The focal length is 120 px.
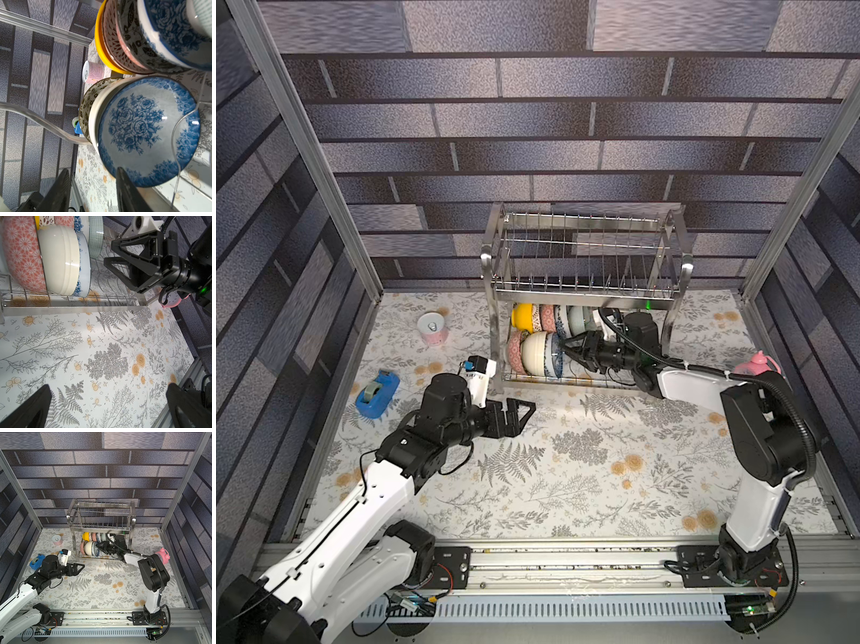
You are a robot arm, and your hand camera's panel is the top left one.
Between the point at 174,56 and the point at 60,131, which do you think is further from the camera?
the point at 60,131

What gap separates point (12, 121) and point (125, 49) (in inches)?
25.39

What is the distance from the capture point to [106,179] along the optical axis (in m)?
0.365

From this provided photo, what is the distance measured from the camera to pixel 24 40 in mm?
540

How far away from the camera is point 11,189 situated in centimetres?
55.2

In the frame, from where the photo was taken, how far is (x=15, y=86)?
535 mm

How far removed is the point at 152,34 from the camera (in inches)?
3.75

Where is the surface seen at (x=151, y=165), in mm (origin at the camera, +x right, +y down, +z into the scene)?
(59, 73, 165)

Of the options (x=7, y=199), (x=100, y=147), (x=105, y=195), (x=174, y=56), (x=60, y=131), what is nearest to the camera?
(x=174, y=56)

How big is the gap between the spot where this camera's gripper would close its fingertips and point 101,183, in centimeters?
34.6

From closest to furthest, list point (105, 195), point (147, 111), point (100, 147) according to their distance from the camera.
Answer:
1. point (100, 147)
2. point (147, 111)
3. point (105, 195)

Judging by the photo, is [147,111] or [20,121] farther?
[20,121]

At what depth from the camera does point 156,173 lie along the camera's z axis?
0.155m

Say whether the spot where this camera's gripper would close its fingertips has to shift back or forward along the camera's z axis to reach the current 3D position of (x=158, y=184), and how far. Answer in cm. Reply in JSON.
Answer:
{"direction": "forward", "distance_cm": 5.3}

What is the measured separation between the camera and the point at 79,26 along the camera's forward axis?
0.555m

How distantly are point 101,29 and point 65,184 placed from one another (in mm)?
174

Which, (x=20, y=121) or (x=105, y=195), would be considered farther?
(x=20, y=121)

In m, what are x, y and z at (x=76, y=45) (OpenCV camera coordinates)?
(-0.171, -0.325, 0.666)

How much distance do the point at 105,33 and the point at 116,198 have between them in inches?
13.82

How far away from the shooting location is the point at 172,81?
0.443 ft

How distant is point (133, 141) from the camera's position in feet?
0.601

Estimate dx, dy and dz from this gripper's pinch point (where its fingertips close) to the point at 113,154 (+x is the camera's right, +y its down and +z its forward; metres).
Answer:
(0.021, 0.008, 0.063)

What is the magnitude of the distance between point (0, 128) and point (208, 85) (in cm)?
74.1

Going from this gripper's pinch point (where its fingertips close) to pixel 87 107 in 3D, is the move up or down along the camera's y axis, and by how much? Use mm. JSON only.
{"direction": "up", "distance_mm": 50}

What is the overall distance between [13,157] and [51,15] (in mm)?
656

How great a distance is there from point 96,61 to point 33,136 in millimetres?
487

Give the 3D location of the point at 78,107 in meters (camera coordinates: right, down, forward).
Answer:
(-0.168, 0.011, 0.699)
